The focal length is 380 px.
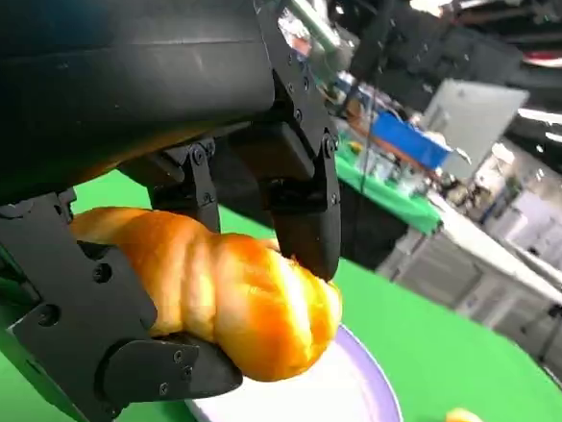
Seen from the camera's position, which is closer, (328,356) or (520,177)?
(328,356)

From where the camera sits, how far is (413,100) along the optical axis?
7.632 ft

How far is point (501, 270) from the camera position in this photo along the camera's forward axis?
1.189 metres

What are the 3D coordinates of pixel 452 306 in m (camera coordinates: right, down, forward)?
(0.603, 0.335, 1.316)

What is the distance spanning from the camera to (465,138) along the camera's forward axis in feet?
4.591

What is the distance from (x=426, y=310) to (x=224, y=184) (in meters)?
0.600

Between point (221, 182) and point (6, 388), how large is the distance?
2.731 ft

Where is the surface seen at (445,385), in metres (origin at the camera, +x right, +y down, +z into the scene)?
(0.183, 0.196, 0.417)

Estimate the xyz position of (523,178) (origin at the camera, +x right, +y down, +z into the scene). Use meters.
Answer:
(3.510, -0.476, 5.435)

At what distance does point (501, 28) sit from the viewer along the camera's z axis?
4934mm

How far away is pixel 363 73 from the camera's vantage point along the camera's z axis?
244.2cm

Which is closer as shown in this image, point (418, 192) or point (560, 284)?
point (418, 192)

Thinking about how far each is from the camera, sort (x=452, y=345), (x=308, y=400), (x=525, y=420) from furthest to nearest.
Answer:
(x=452, y=345) > (x=525, y=420) > (x=308, y=400)

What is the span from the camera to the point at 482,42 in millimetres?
2088

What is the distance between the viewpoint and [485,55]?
82.22 inches

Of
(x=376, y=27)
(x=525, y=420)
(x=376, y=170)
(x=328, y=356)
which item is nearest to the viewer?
(x=328, y=356)

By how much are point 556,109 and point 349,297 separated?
6087 mm

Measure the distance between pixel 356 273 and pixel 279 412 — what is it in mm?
355

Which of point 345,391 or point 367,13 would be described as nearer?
point 345,391

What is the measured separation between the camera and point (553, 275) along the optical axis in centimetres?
208.7

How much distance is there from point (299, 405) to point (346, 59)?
1535 millimetres

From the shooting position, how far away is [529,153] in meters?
5.317

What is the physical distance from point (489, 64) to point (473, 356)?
205.9cm
